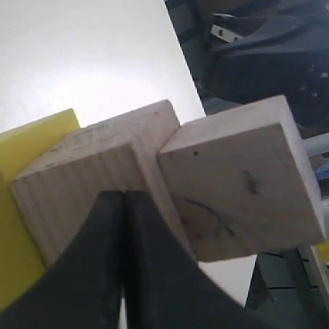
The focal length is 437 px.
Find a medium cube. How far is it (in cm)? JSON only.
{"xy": [93, 171], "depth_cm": 13.9}
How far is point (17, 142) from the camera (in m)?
0.164
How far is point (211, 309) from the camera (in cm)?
6.7
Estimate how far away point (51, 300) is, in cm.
6.8
